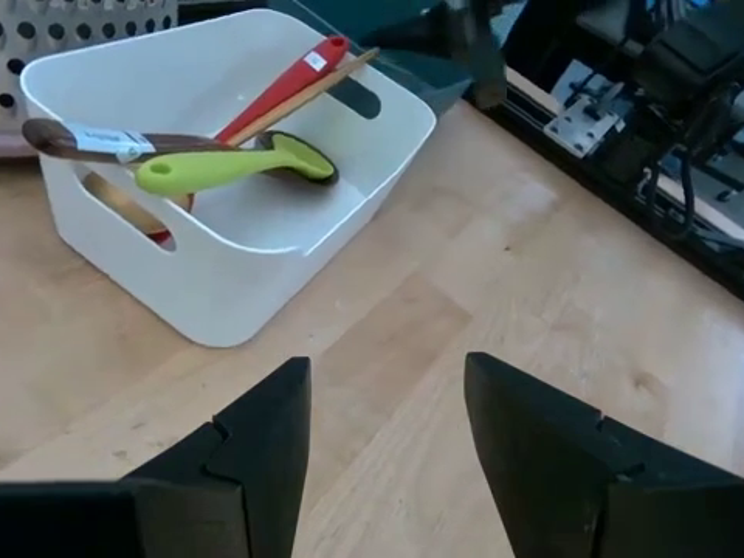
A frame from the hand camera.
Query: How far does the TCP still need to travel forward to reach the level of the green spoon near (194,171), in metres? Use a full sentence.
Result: Along the tool axis, the green spoon near (194,171) sits beyond the tool tip by 0.100 m.
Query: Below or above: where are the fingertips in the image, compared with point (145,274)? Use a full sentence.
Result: The fingertips appear below point (145,274) in the image.
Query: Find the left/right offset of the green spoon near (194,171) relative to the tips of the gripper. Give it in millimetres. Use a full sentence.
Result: To be in line with the green spoon near (194,171), the fingertips should slide 66 mm left.
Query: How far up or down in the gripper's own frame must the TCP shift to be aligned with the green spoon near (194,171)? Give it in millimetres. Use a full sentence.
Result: For the arm to point straight at the green spoon near (194,171), its up/down shift in the gripper's frame is 31 mm up.
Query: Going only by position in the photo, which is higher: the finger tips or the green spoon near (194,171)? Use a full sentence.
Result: The green spoon near (194,171) is higher in the photo.
